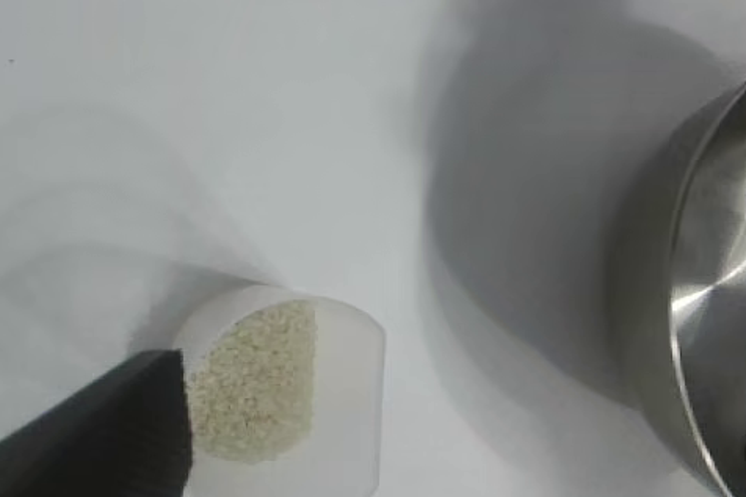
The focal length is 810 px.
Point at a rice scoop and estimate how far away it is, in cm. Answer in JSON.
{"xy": [289, 411], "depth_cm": 30.7}
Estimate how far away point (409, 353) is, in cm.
34.3
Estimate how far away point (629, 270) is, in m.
0.347
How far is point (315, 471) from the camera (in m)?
0.304
